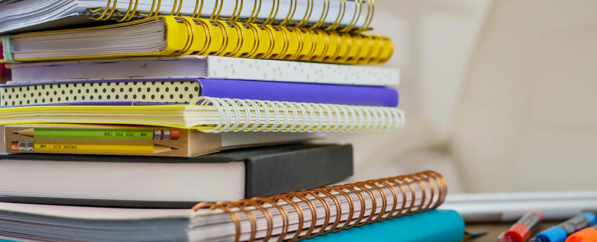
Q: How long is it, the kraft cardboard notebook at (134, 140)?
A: around 17.8 centimetres
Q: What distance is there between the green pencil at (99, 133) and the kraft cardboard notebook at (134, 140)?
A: around 2.1 centimetres
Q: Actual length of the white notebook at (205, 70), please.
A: around 23.5 centimetres
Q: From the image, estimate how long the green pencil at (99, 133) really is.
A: around 9.3 centimetres
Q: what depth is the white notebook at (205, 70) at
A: around 48.1 centimetres
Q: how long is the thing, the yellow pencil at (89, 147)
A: around 9.2 centimetres
